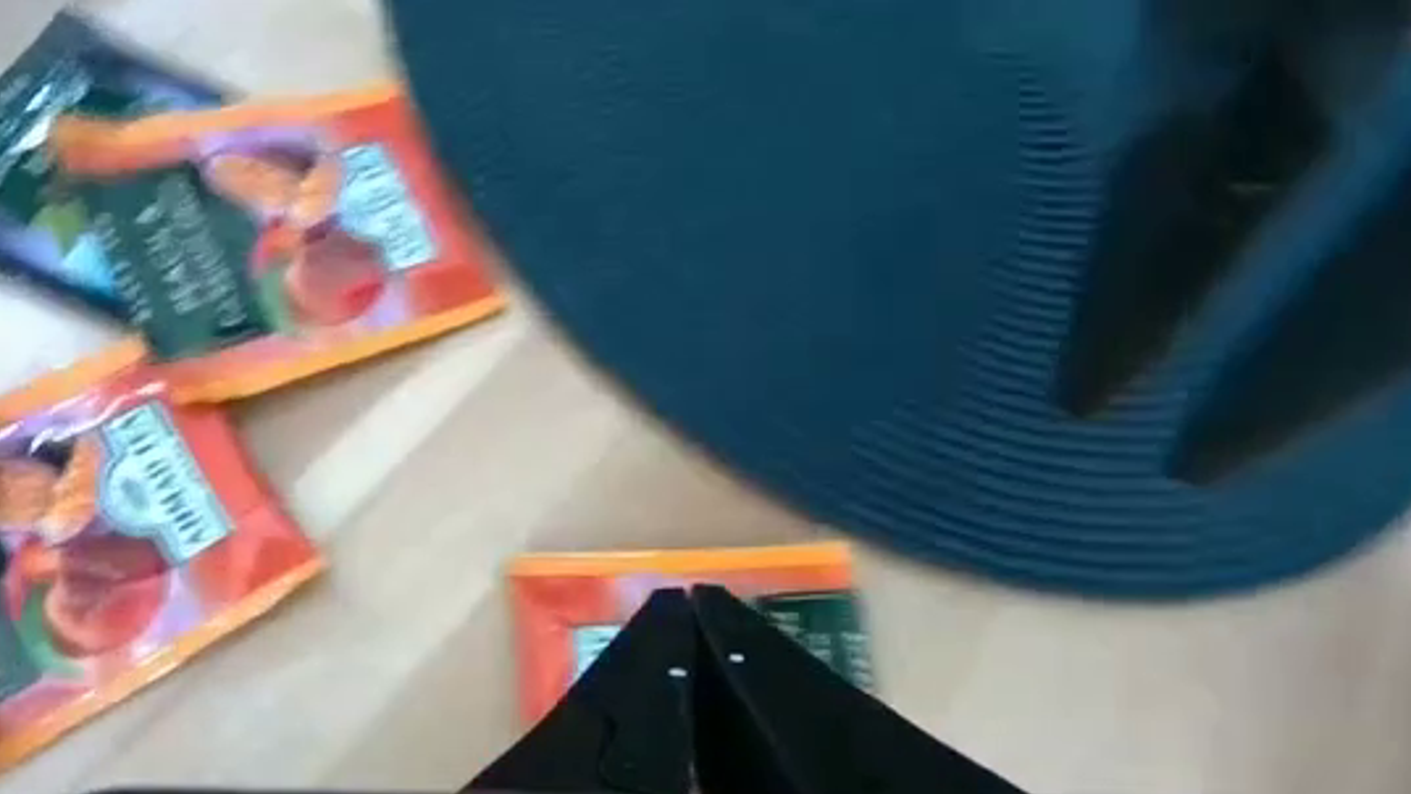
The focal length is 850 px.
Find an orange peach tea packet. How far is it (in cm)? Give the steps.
Position in the image: (292, 248)
Endpoints: (114, 270), (435, 163)
Size in the image = √((435 - 114)² + (270 - 163)²) = 338 px
Real size ≈ 7.4 cm
Depth = focal length · real size / size in the image = 850 · 7.4 / 338 = 18.6 cm
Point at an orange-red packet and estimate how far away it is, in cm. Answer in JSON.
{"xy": [145, 550], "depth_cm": 15.8}
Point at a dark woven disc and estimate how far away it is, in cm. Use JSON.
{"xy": [986, 251], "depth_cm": 23.0}
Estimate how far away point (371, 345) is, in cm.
18.2
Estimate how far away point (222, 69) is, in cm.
20.2
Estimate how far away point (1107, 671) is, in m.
0.197
